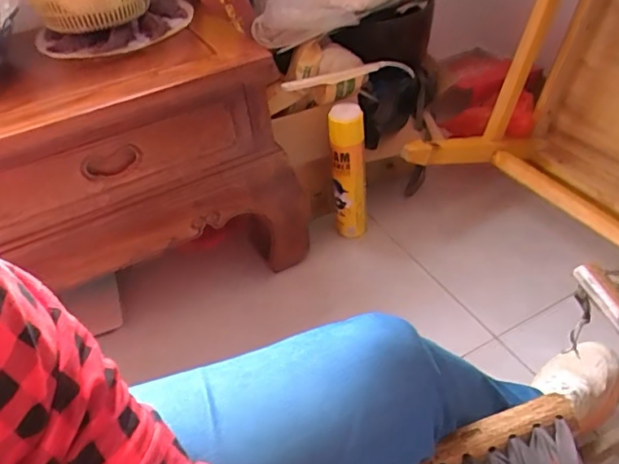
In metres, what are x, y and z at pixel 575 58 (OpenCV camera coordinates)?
(0.528, -0.345, 1.054)

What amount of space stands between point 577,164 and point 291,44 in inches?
25.04

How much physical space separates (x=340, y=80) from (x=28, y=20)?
1.848 feet

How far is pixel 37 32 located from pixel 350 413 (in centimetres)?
90.4

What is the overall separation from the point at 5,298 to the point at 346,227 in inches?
35.24

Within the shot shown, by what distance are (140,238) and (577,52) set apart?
2.961 feet

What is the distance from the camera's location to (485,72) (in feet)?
4.20

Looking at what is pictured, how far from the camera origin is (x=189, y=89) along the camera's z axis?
0.80m

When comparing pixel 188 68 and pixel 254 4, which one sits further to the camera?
pixel 254 4

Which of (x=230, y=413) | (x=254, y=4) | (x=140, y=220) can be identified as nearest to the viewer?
(x=230, y=413)

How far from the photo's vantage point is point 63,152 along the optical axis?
0.77 m

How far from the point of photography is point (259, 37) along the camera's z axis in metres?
1.09

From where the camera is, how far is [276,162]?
91.7 centimetres

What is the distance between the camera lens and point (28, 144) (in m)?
0.74

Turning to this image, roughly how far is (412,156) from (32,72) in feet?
2.36

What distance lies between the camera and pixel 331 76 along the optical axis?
966mm

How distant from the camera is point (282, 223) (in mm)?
977

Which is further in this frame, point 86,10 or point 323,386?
point 86,10

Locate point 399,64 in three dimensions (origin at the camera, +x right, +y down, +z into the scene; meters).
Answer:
(0.184, -0.342, 1.085)

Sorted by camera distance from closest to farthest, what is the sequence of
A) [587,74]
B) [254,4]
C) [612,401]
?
[612,401], [587,74], [254,4]

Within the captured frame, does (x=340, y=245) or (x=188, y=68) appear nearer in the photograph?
(x=188, y=68)

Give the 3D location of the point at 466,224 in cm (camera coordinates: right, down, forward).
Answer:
(33.2, -1.6, 112.4)

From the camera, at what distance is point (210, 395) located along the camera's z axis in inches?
14.72
